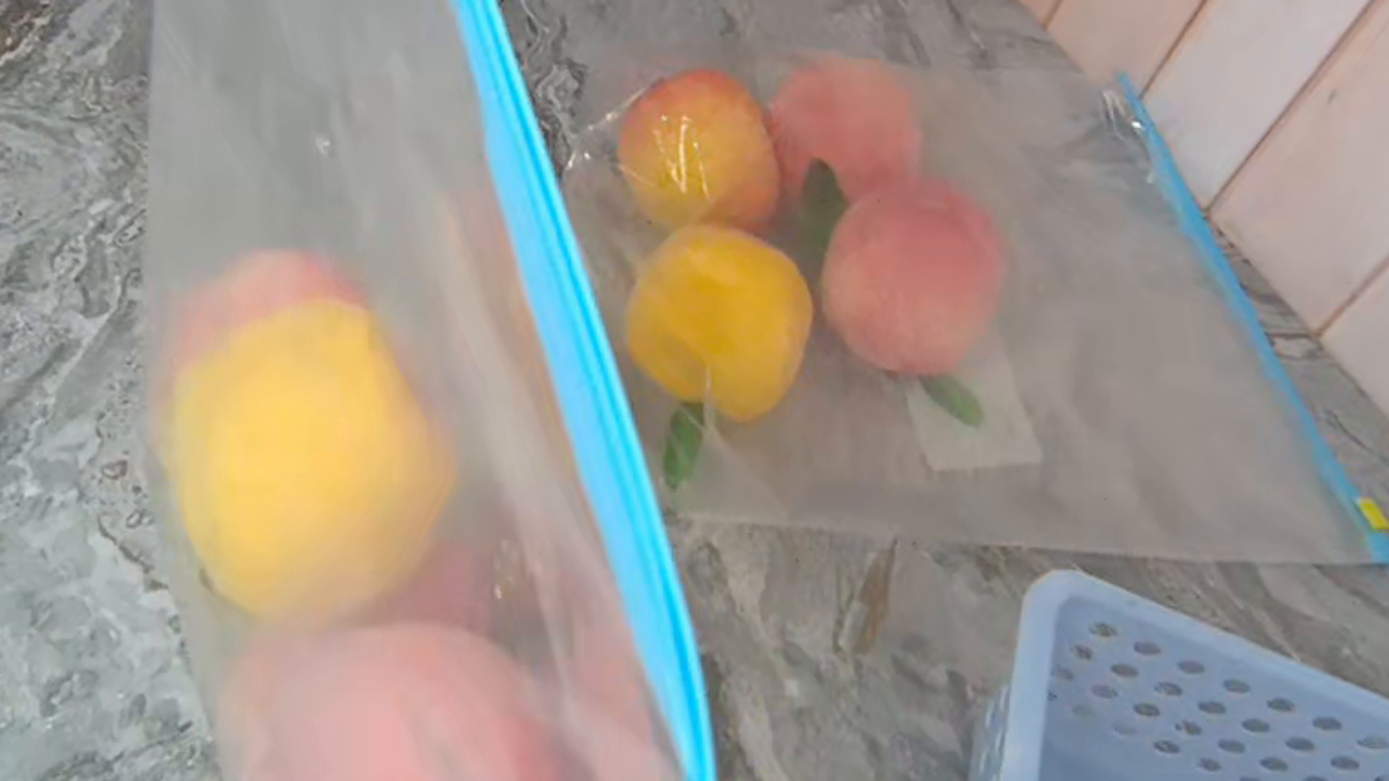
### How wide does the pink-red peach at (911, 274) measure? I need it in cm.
Approximately 7.1 centimetres.

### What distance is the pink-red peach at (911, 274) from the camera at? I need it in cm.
Approximately 49.5 centimetres.

